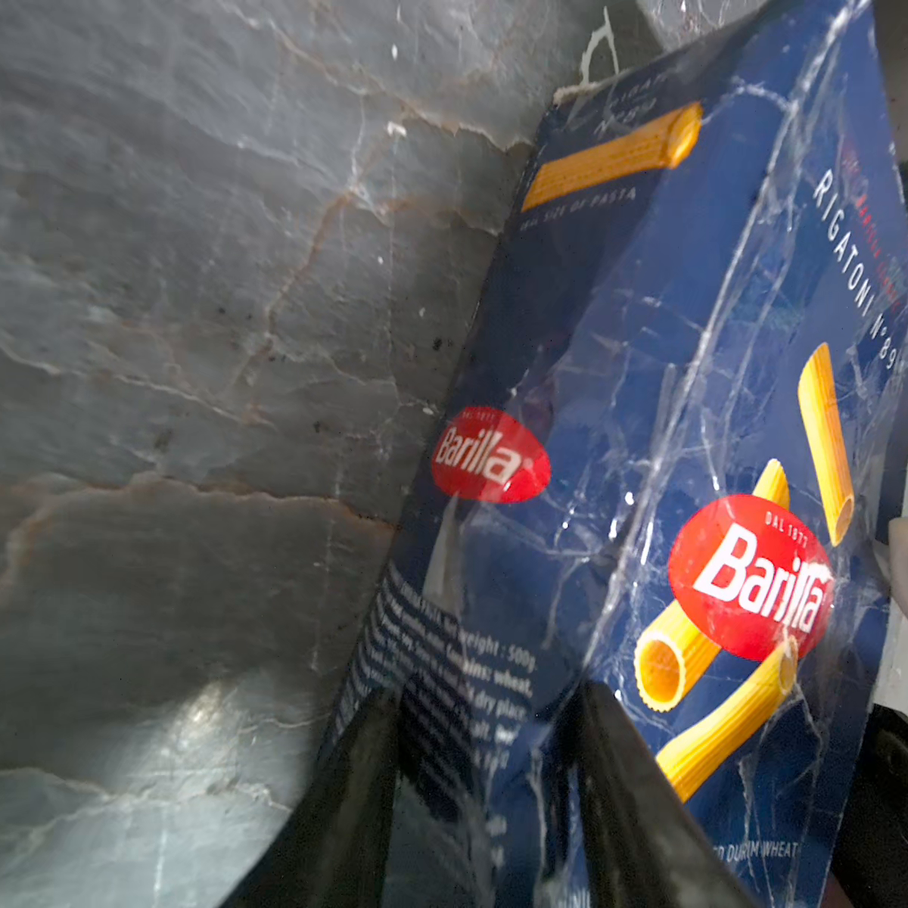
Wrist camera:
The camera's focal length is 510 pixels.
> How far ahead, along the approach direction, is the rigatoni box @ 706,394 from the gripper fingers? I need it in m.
Around 0.023 m forward.
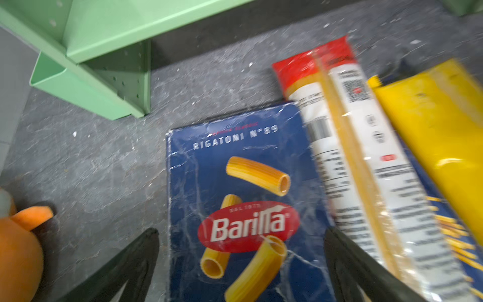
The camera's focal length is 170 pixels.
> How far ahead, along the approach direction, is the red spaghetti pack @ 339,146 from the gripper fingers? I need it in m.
Around 0.073 m forward.
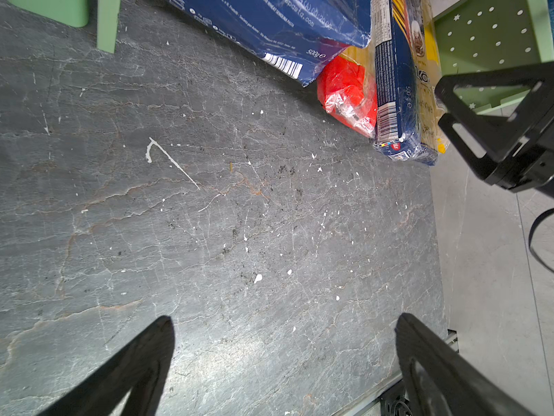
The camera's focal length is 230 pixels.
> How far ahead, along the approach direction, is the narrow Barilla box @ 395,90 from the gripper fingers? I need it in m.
Around 0.210 m forward.
